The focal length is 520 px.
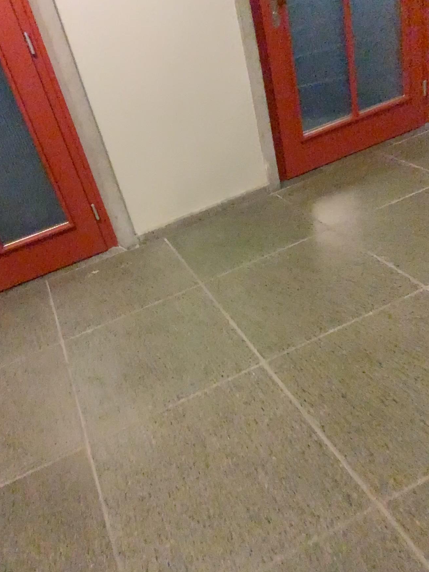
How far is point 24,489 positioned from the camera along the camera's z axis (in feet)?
5.61

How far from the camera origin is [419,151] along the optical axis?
126 inches

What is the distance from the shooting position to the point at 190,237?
9.60 ft

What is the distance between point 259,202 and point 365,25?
119 centimetres

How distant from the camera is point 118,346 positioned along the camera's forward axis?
2.25 meters

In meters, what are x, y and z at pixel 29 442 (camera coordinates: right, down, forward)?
(-0.66, 0.56, 1.88)

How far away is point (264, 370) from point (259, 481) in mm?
465

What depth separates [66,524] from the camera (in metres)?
1.56

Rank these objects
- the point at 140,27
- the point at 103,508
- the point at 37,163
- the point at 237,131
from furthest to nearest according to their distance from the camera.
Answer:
the point at 237,131
the point at 37,163
the point at 140,27
the point at 103,508

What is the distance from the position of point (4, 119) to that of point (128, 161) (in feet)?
2.07

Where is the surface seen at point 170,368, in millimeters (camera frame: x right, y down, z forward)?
(-172, 322, 2050)

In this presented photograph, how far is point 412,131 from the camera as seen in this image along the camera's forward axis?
3462mm

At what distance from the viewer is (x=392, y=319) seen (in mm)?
1988

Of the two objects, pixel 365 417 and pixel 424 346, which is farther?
pixel 424 346

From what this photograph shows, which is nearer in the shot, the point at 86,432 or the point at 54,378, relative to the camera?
the point at 86,432

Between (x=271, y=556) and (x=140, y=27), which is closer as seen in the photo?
(x=271, y=556)

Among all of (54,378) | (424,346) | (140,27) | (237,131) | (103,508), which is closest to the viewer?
(103,508)

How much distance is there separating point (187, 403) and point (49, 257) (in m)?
1.44

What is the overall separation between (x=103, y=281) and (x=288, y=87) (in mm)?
1529

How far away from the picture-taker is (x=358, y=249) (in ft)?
8.01

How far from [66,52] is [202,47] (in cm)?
69

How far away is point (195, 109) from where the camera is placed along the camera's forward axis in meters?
2.82

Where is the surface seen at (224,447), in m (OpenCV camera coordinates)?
(0.03, 0.51, 1.67)
